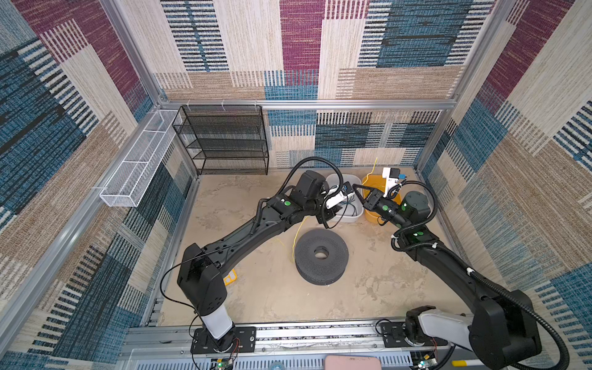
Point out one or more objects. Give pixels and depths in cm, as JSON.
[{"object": "dark grey foam spool", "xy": [312, 270], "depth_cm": 82.4}, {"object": "black wire shelf rack", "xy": [219, 140], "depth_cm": 112.3}, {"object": "white wire mesh basket", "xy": [126, 188], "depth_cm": 70.9}]
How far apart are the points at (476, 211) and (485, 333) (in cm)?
60.4
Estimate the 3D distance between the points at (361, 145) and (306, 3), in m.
0.655
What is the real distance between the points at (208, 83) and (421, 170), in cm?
112.0
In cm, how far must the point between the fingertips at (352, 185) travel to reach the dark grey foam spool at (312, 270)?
32.9
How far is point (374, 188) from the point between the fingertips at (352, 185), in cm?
7.7
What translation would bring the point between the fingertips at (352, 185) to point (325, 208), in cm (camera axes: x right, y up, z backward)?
-9.7, -7.1, 7.4
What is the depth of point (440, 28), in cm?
79.4
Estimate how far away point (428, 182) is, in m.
1.220
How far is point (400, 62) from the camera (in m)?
0.874
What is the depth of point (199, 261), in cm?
47.0
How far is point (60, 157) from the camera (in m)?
0.557
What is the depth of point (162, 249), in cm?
96.0
